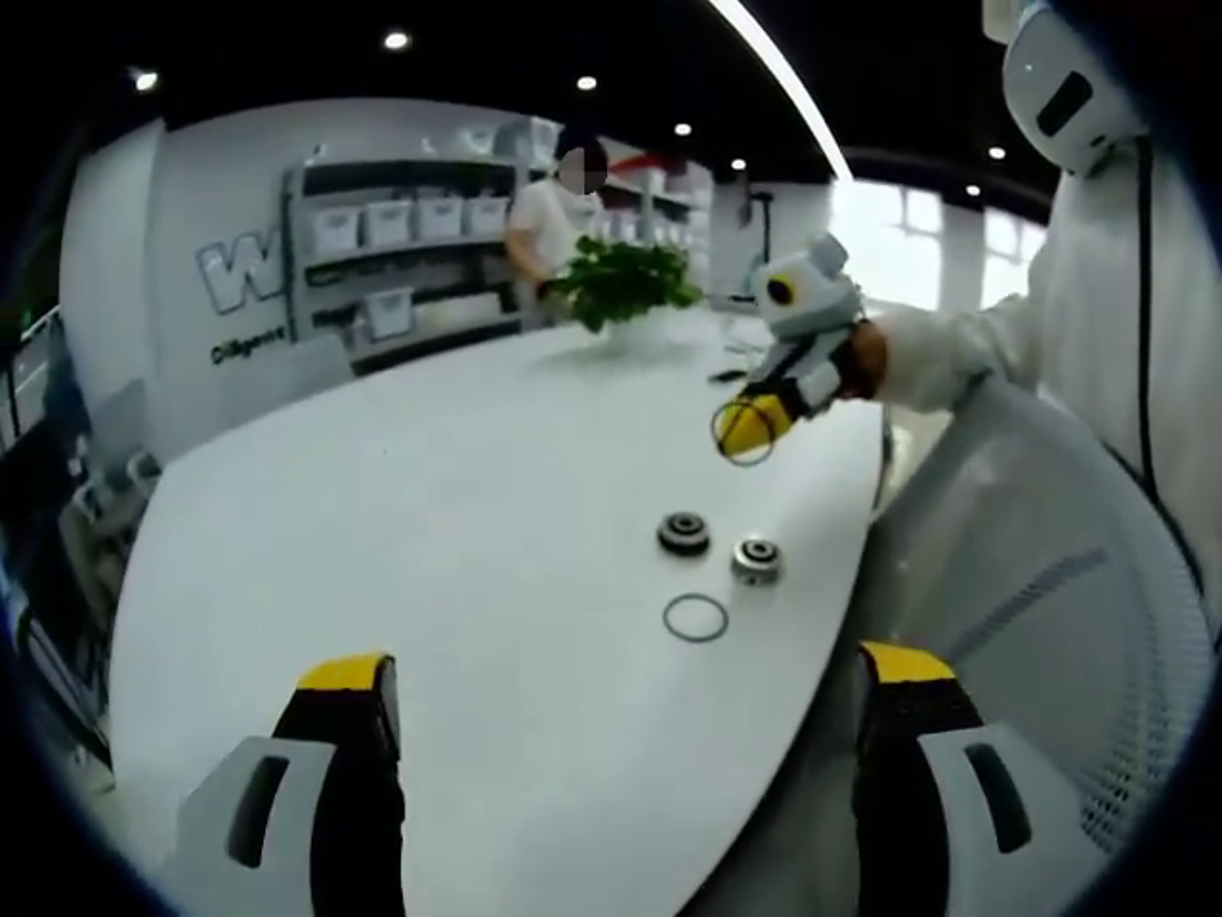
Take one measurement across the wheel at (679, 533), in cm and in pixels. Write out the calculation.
True size ≈ 4.2 cm
Edge pixels: (657, 533), (709, 533)
Apparent size = 709 − 657 = 52 px
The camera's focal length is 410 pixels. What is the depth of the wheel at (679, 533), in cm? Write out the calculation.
Distance from the camera = focal length × true size / apparent size = 410 × 4.2 / 52 = 33.1 cm
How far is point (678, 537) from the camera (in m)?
0.318
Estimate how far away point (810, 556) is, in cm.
31.5
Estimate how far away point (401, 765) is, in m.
0.155
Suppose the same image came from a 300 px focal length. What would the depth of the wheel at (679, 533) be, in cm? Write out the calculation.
Distance from the camera = focal length × true size / apparent size = 300 × 4.2 / 52 = 24.2 cm
